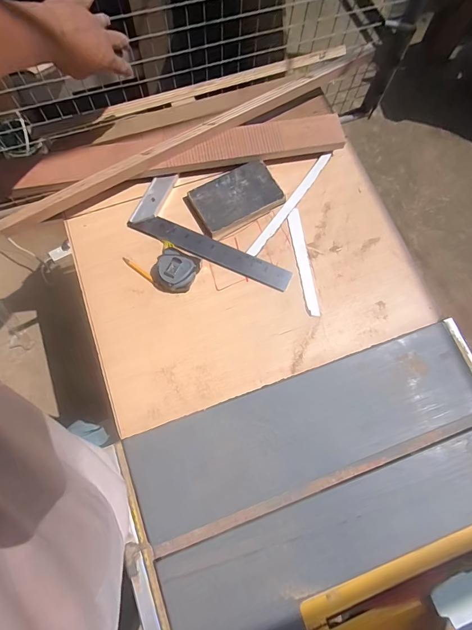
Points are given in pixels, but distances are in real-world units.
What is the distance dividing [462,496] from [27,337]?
144.1 cm

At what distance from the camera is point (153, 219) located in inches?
24.23

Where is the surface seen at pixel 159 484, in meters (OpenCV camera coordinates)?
(-0.115, 0.254, 0.510)

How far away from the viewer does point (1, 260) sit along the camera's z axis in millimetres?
1447

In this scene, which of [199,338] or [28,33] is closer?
[28,33]

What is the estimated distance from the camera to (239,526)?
493 mm

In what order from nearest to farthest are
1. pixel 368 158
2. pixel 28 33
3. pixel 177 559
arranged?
pixel 28 33 → pixel 177 559 → pixel 368 158

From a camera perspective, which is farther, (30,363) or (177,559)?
(30,363)

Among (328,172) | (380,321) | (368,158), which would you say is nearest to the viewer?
(380,321)

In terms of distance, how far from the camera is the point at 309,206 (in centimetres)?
62.9

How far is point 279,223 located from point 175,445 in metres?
0.41

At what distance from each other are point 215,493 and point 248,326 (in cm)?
26.0

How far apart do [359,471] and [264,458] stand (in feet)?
0.47

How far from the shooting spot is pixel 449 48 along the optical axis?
1822 mm

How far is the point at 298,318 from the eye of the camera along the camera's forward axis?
1.875ft

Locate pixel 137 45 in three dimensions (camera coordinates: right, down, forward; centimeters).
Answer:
(-29.3, -80.1, 101.1)

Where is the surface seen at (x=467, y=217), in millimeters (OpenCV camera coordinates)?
(1109, -467, 1627)

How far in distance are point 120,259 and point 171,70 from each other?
860 mm

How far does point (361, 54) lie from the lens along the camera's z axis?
0.65 metres

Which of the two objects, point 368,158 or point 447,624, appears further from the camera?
point 368,158

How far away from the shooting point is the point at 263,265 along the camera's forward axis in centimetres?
59.3

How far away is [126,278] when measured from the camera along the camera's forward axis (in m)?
0.59

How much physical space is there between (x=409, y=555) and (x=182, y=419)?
37.7 centimetres
